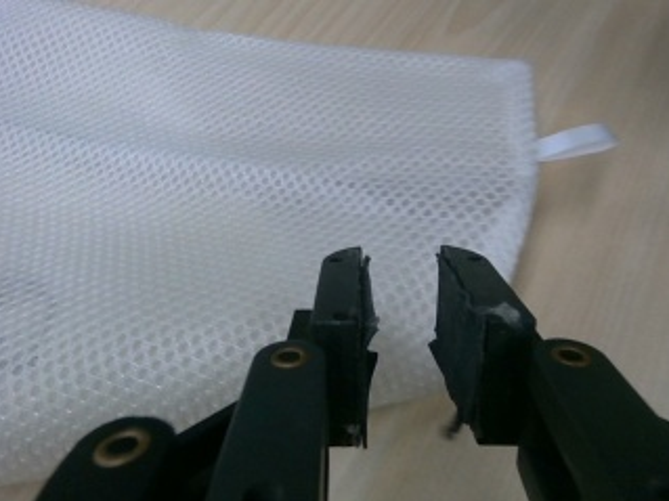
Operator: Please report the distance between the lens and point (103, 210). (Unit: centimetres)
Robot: ~17.8 centimetres
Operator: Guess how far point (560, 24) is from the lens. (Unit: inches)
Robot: ~8.4 inches
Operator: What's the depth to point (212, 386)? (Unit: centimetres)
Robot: ~12.0 centimetres
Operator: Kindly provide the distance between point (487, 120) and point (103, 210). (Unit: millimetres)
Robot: ~156 millimetres
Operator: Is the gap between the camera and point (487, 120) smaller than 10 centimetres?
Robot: no
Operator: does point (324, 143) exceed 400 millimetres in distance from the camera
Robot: no
